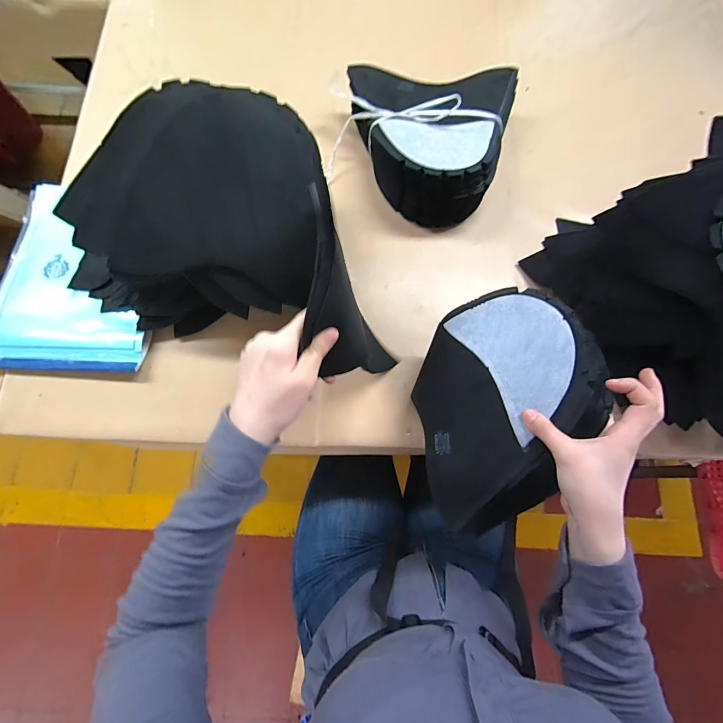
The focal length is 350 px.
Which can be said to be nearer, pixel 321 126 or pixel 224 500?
pixel 224 500

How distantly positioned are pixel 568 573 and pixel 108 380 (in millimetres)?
600

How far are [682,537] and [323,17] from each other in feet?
5.592

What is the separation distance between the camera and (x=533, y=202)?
1.884ft

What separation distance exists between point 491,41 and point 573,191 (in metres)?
0.350

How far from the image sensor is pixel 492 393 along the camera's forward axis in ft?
1.244

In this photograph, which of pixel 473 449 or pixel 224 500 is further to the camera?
pixel 473 449

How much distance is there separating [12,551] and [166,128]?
1.380 meters

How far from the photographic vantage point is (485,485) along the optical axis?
0.358 metres

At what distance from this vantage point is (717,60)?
2.095 feet

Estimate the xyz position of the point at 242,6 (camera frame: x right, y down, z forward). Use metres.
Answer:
(-0.220, -0.653, 0.646)

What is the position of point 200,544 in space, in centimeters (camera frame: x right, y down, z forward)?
(-13.9, 15.8, 30.3)

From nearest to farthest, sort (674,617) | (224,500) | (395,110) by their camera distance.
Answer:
1. (224,500)
2. (395,110)
3. (674,617)

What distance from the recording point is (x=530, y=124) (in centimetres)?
60.4

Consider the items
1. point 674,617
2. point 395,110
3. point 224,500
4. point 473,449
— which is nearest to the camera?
point 224,500

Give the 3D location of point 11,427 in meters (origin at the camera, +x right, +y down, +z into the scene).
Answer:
(-0.476, 0.089, 0.477)

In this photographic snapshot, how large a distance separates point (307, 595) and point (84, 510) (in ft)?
3.379

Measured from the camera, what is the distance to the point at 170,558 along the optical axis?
0.302m

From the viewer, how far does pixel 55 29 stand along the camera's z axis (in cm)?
135.0

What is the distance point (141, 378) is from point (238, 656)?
1077 mm

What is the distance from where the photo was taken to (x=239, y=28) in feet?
2.080

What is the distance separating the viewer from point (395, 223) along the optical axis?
1.841ft

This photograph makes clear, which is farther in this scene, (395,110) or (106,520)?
(106,520)
